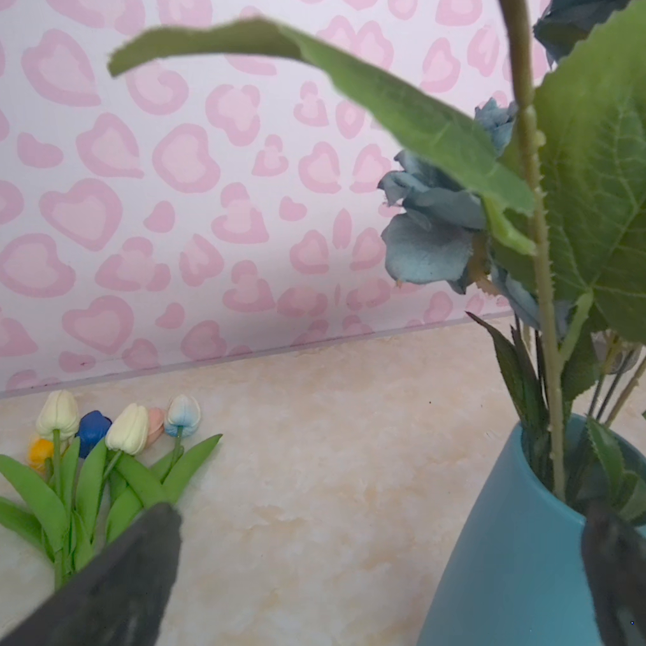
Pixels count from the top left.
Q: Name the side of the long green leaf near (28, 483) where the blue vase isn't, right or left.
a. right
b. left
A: b
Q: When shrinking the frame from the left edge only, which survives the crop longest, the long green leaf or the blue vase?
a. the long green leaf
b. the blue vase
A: b
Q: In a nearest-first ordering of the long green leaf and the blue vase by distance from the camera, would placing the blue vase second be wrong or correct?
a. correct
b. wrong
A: b
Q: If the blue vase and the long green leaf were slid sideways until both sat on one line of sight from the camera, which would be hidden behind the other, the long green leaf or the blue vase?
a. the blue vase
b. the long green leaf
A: b
